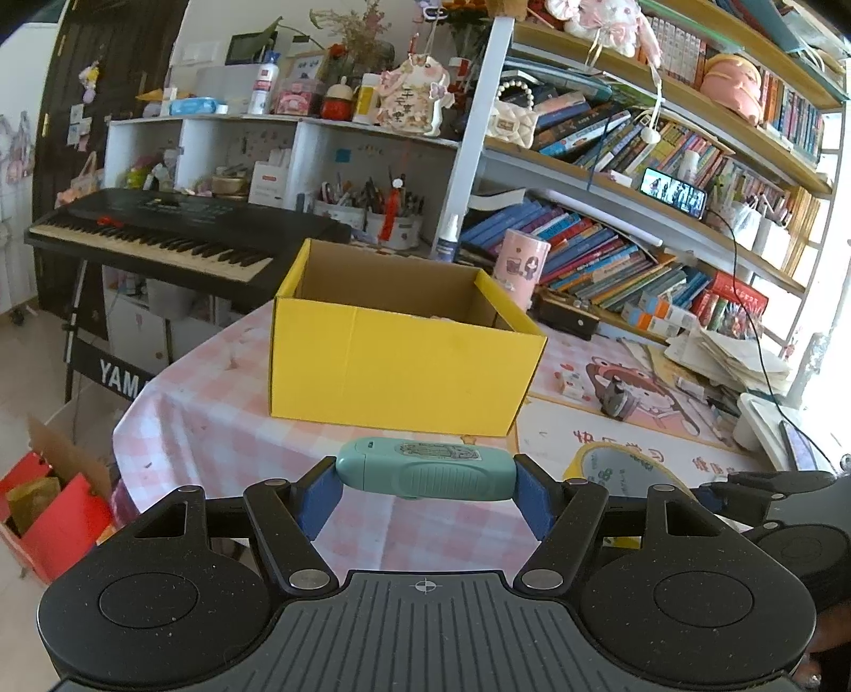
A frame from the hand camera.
Operator: If a label said the box at pixel (361,354) is shorter than the teal correction-tape case at pixel (373,464), would the label be inaccurate?
Robot: Yes
Operator: Which of the box at pixel (361,354) or the teal correction-tape case at pixel (373,464) would leave less free room in a box after being packed?
Robot: The box
